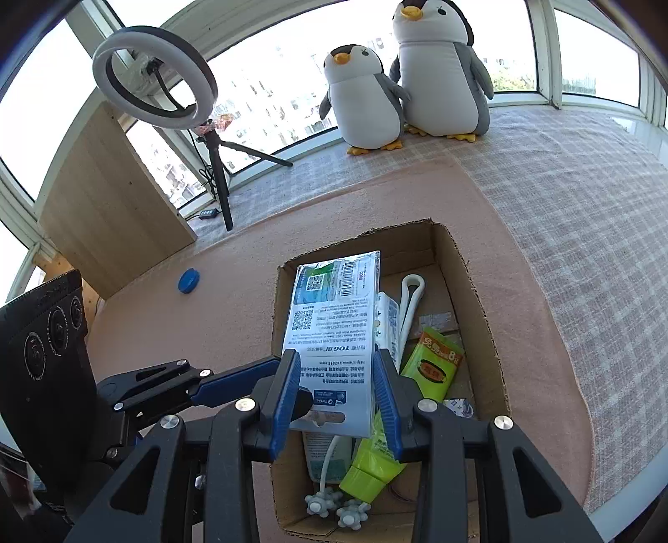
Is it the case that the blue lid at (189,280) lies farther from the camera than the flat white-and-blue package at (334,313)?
Yes

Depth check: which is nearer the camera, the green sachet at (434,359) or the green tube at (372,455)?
The green tube

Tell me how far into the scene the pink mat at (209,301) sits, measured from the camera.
About 38 centimetres

